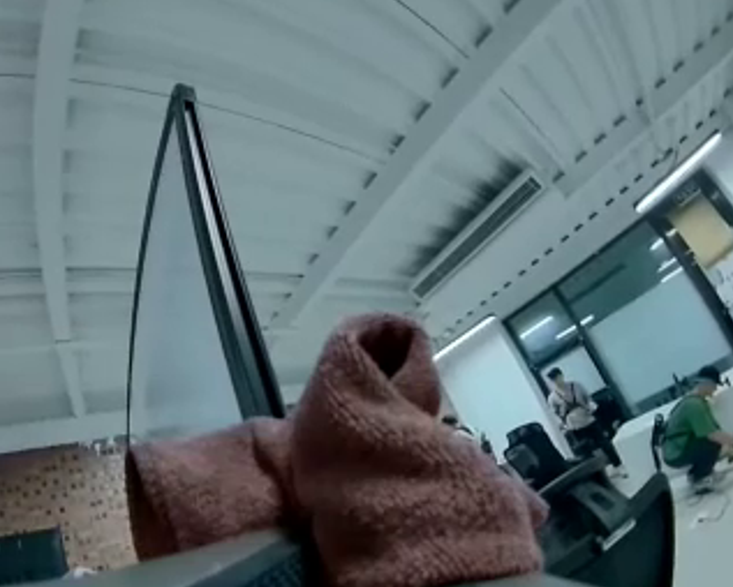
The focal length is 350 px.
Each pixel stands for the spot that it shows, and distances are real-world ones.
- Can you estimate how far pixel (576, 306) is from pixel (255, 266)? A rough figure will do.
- 418 centimetres.
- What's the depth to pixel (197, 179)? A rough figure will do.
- 21 centimetres.
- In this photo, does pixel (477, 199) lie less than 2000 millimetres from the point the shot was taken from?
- No.
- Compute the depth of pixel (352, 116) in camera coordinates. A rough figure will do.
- 169 centimetres.
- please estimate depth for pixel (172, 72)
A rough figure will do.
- 114 centimetres.
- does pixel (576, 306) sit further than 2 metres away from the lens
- Yes.
